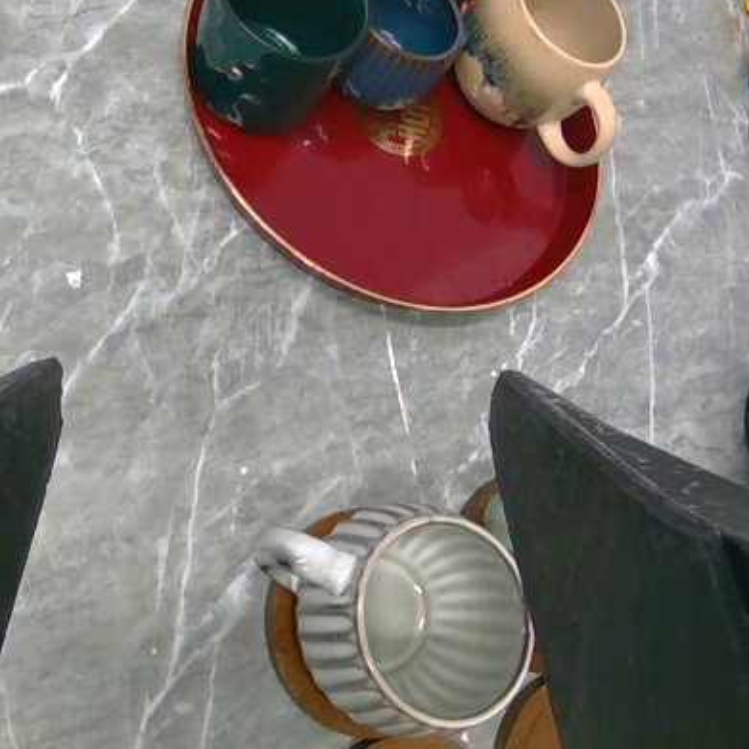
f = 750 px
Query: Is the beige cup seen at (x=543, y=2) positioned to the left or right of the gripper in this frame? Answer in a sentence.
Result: In the photo, the beige cup seen at (x=543, y=2) is found to the right of the gripper.
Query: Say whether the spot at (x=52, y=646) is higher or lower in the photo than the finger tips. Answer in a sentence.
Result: The spot at (x=52, y=646) is lower in the photo.
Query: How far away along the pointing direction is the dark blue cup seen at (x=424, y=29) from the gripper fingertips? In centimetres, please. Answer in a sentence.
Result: The along-axis distance from the fingertips to the dark blue cup seen at (x=424, y=29) works out to 36.4 centimetres.
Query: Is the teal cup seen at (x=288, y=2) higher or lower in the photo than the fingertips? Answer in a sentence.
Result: The teal cup seen at (x=288, y=2) is higher in the photo.
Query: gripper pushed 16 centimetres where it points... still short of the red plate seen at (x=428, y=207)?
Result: yep
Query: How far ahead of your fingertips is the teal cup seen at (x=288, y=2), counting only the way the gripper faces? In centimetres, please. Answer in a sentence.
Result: The approach-axis offset between the TCP and the teal cup seen at (x=288, y=2) is 33.9 centimetres.
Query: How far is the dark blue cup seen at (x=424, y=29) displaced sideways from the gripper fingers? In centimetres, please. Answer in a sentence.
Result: Centering the tool tip on the dark blue cup seen at (x=424, y=29) calls for a sideways translation of 8.0 centimetres to the right.
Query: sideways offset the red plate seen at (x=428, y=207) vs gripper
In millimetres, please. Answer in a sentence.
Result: The left/right gap between the gripper fingers and the red plate seen at (x=428, y=207) measures 83 millimetres to the right.
